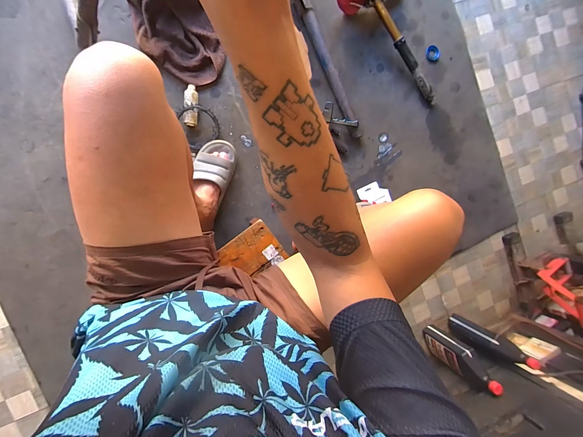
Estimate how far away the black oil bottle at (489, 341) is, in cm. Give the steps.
Endpoints: (447, 322), (541, 368)
True size: about 35.6 cm
Size in pixels = sqrt((541 - 447)^2 + (368 - 322)^2) = 105 px
Focal length: about 260 px
Depth = focal length * true size / size in pixels = 260 * 35.6 / 105 = 88.2 cm
